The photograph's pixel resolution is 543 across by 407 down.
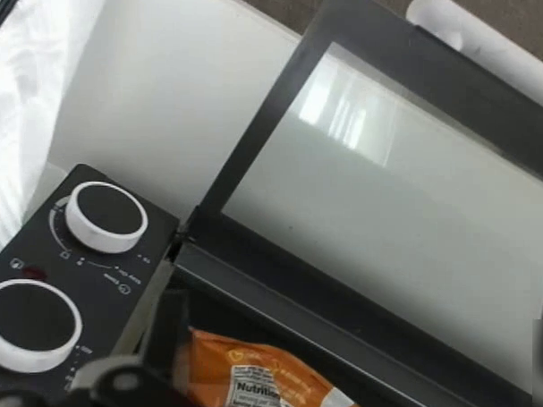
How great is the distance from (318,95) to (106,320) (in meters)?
0.152

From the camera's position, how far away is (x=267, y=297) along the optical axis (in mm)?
398

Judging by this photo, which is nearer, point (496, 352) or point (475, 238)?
point (475, 238)

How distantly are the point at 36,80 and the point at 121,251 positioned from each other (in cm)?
10.1

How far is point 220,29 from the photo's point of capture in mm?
370

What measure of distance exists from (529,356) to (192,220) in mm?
215

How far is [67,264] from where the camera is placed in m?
0.326

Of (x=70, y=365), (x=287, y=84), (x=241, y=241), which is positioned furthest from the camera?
(x=241, y=241)

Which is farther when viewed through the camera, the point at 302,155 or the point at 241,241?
the point at 241,241

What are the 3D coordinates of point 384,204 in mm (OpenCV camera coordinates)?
(60, 1, 358)

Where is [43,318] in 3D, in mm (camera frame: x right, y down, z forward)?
(-97, 49, 273)

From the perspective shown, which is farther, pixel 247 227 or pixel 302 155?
pixel 247 227

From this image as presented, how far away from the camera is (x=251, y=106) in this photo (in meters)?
0.388

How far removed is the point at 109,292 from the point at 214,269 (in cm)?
8.1

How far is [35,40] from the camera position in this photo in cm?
35.3

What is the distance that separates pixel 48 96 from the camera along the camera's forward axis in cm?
34.4

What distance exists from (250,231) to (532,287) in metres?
0.160

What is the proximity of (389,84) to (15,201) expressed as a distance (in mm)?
203

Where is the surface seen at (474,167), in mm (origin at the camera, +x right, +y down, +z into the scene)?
(100, -17, 333)

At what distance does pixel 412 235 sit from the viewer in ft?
1.196

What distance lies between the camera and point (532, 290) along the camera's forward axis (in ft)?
1.205

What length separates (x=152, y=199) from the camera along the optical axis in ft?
1.380

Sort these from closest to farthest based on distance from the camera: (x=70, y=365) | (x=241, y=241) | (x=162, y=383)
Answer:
(x=162, y=383) → (x=70, y=365) → (x=241, y=241)
